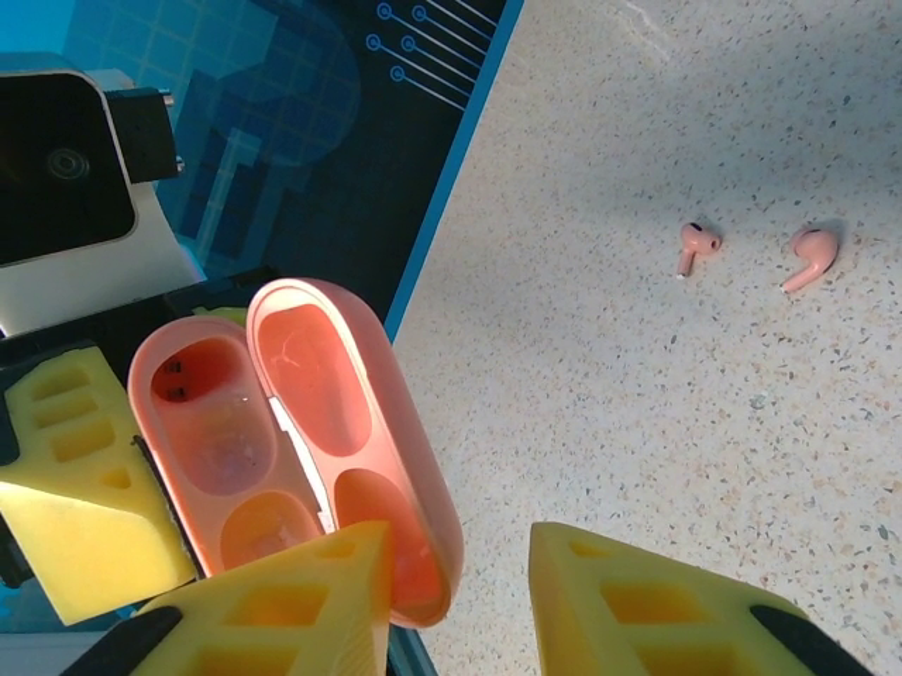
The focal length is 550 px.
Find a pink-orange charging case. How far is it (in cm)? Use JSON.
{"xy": [283, 433], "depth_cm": 10.0}
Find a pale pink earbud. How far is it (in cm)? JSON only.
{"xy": [815, 245], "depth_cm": 24.6}
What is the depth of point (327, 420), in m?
0.091
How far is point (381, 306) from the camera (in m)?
0.740
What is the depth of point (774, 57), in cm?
30.9
